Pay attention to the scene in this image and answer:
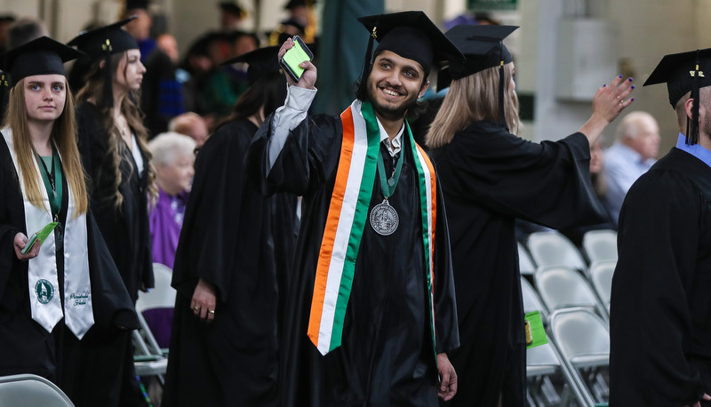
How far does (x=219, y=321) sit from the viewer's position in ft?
34.5

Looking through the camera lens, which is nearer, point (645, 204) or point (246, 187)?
point (645, 204)

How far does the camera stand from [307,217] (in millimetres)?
7320

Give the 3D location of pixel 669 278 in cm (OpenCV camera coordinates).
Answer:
(99, 24, 684)

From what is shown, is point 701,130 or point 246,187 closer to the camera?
point 701,130

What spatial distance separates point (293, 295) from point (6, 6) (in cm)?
1475

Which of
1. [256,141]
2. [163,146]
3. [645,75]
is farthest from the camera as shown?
[645,75]

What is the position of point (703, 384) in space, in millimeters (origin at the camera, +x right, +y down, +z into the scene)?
(1102, 573, 6871)

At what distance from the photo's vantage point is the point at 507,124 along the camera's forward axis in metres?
9.27

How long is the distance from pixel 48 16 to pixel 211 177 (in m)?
12.3

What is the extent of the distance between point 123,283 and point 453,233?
1567 mm

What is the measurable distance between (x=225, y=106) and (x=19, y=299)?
40.2ft

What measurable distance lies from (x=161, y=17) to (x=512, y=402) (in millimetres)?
14209

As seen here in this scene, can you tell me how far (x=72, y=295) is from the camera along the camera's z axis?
9.21 m

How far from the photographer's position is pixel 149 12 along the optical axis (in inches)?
794

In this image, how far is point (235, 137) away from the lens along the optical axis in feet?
34.6

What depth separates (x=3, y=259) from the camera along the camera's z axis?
27.9 feet

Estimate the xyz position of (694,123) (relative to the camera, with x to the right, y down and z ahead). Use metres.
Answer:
(1.13, -0.26, 7.20)

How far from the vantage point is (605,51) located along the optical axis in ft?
71.6

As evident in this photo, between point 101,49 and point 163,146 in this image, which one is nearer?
point 101,49

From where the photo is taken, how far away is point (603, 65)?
2189 cm

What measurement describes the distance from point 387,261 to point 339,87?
5605 mm

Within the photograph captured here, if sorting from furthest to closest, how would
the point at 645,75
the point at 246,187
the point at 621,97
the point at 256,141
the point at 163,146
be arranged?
the point at 645,75 > the point at 163,146 > the point at 246,187 > the point at 621,97 > the point at 256,141
